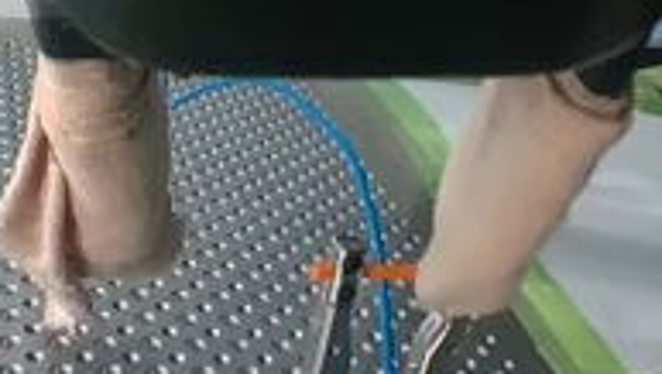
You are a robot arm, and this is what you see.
From the lens, the orange-clipped post at column 334, row 361 is about 0.213 m away.
The z-distance from the camera to the surface at column 317, row 156 is 0.679 m.
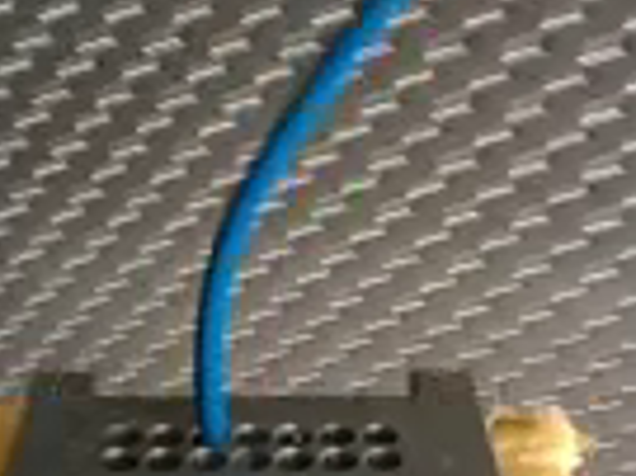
From the lens, the surface at column 91, row 73 is about 0.409 m away.
The z-distance from the camera to the surface at column 478, row 200 is 0.413 m.
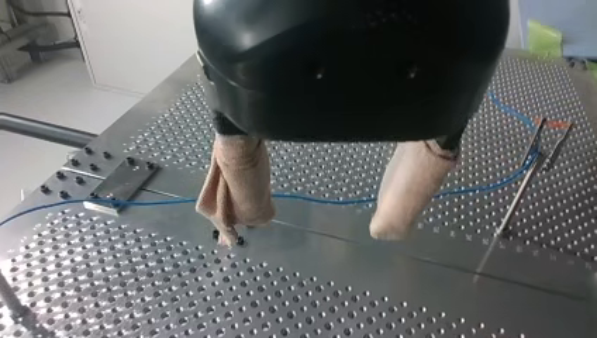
From the lens, the surface at column 116, row 180 is about 0.573 m away.
The z-distance from the camera to the bolted plate at column 118, row 186 is 0.565 m.
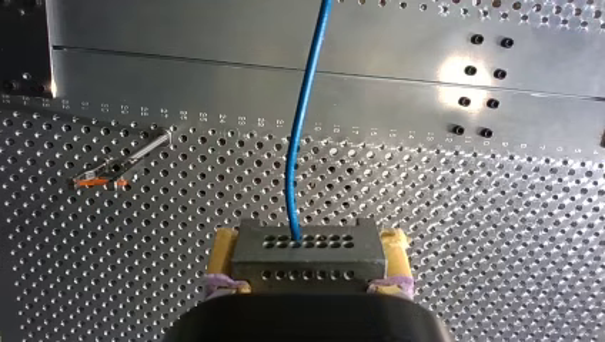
From the lens, the surface at column 113, row 272 is about 0.499 m away.
The z-distance from the camera to the surface at column 423, row 187 is 0.472 m.
